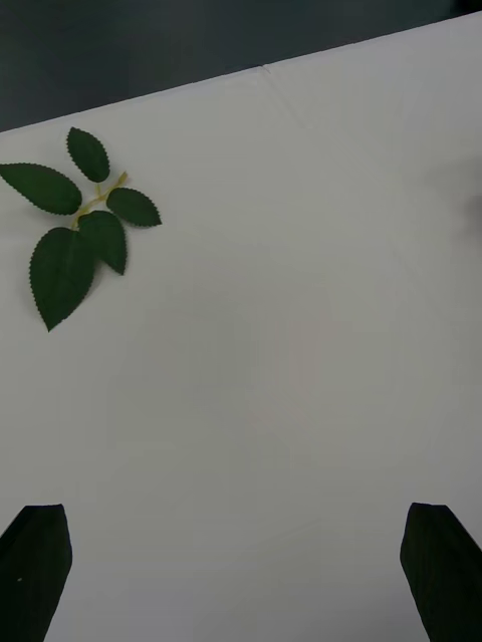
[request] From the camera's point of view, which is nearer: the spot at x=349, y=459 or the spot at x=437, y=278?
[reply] The spot at x=349, y=459, by the look of it.
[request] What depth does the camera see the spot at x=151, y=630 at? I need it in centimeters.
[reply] The depth is 21.9 centimetres.
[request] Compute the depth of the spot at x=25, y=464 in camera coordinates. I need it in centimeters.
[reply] The depth is 24.3 centimetres.
